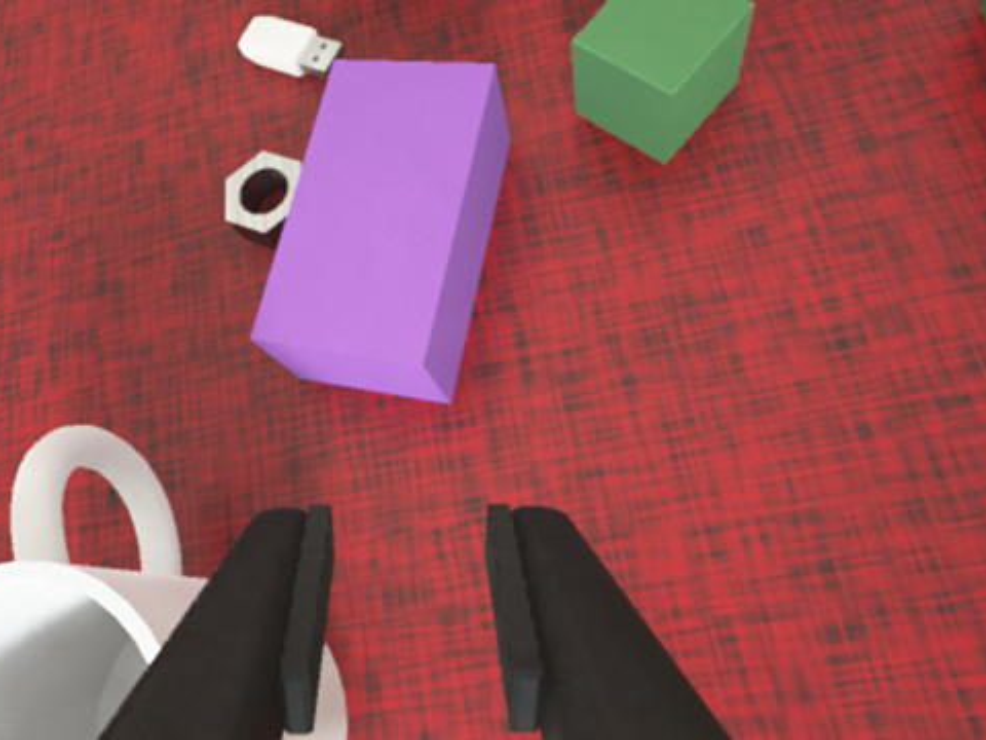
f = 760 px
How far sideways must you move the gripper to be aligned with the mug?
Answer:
left by 0.085 metres
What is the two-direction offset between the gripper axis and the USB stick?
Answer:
left by 0.039 metres and up by 0.031 metres
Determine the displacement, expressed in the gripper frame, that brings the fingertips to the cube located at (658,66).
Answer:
right by 0.064 metres, up by 0.031 metres and forward by 0.148 metres
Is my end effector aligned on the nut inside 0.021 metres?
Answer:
nope
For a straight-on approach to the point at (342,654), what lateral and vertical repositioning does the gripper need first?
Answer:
left by 0.017 metres and down by 0.110 metres
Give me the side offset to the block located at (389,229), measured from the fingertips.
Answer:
left by 0.004 metres
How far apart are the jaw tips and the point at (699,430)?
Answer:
~0.142 metres
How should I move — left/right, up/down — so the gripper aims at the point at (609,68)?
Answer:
right by 0.054 metres and up by 0.030 metres
